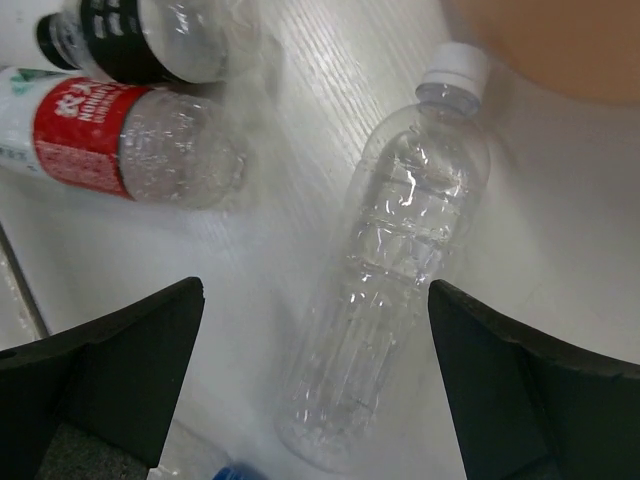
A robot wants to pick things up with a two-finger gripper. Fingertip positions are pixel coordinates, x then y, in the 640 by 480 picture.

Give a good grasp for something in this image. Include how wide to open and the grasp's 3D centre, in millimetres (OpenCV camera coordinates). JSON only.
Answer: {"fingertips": [[397, 85], [499, 102]], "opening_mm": 54, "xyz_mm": [64, -77, 211]}

